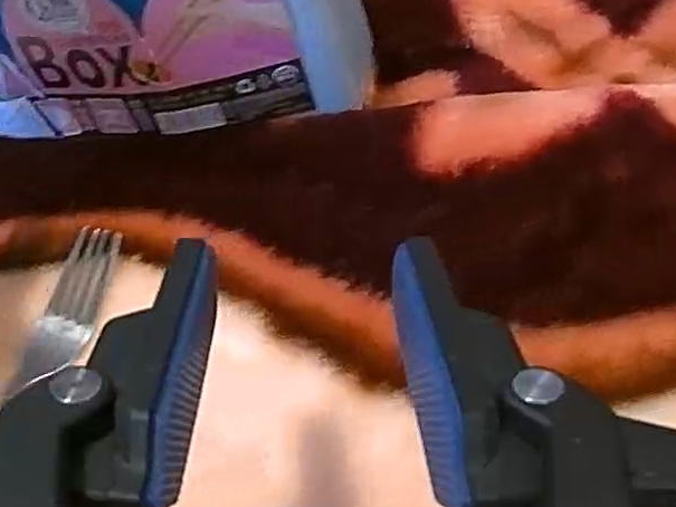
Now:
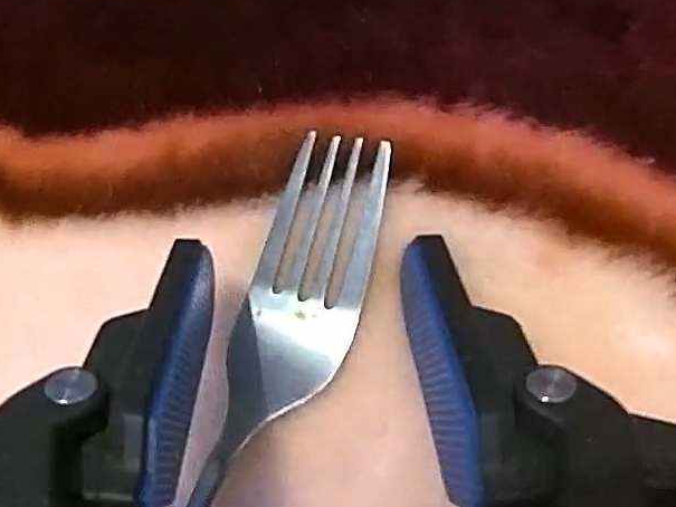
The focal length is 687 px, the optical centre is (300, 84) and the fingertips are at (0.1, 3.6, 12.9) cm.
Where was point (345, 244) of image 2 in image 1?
[86, 292]
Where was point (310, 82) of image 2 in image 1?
[96, 199]
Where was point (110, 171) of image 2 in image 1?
out of view
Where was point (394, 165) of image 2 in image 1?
[124, 248]
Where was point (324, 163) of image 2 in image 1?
[88, 246]
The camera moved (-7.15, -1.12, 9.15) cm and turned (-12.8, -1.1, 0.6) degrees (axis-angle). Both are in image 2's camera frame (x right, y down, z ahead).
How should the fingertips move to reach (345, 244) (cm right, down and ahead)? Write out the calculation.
Match in image 1: (86, 292)
Lens distortion: too large to triangulate
Depth ~ 12.8 cm
Right of the camera = (x - centre x) * depth / focal length = (345 - 300) * 12.8 / 687 = 0.8 cm
Down from the camera = (y - centre y) * depth / focal length = (244 - 84) * 12.8 / 687 = 3.0 cm
From the fingertips = (right, down, depth) - fingertips = (0.8, 3.0, 12.8) - (0.1, 3.6, 12.9) = (0.7, -0.6, -0.1) cm
Would the fingertips close on that exact spot? yes
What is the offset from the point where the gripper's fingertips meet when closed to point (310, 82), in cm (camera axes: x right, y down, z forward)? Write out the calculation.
Match in image 1: (96, 199)
Lens distortion: small
Corrected for the turn = (96, 199) rotated by (12.8, 1.1, -0.6) degrees = (113, 46)
Shift in x = 113 - 310 = -197 px
Pixels from centre = 113 - 300 = -187 px
Depth = (focal length * move right - pixels from centre * move ahead) / shift = (687 * (-7.15) - (-187) * 9.15) / (-197) = (-4912.05 - (-1711.05)) / (-197) = -3201 / (-197) = 16.2 cm
Right of the camera = (x - centre x) * depth / focal length = (310 - 300) * 16.2 / 687 = 0.2 cm
Down from the camera = (y - centre y) * depth / focal length = (82 - 84) * 16.2 / 687 = 0.0 cm
From the fingertips = (right, down, depth) - fingertips = (0.2, 0.0, 16.2) - (0.1, 3.6, 12.9) = (0.1, -3.6, 3.3) cm
Would the fingertips close on that exact spot? no
